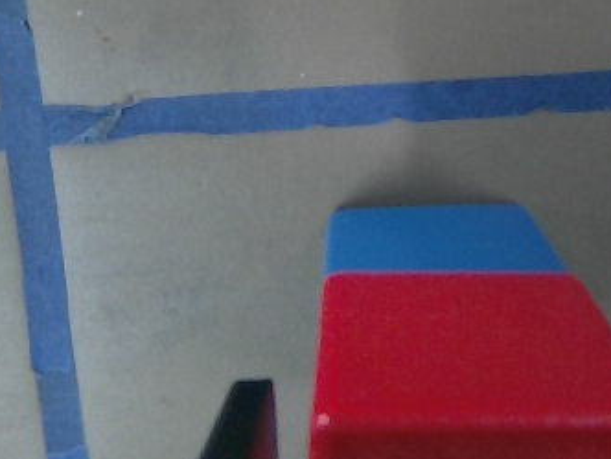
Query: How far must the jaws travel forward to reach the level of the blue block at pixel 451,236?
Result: Looks like 0.034 meters.
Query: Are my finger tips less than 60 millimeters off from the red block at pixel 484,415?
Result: Yes.
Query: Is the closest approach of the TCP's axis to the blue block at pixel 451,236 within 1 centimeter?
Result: No.
